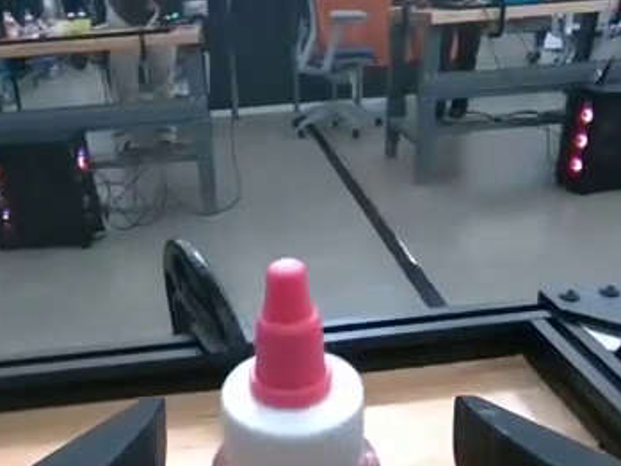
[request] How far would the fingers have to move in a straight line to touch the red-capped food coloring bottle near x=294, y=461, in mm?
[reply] 11 millimetres.
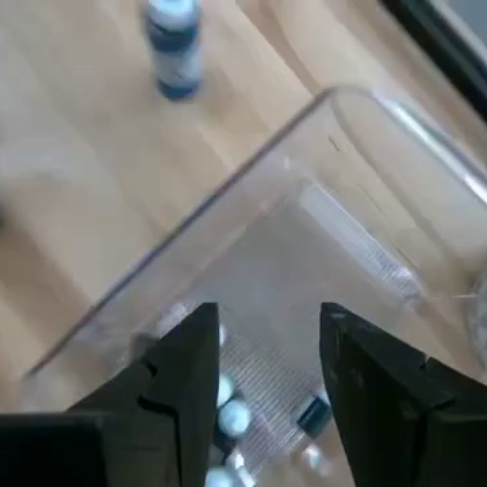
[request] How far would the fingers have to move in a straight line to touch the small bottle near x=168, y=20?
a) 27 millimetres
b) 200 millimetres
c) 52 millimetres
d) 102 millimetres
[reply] b
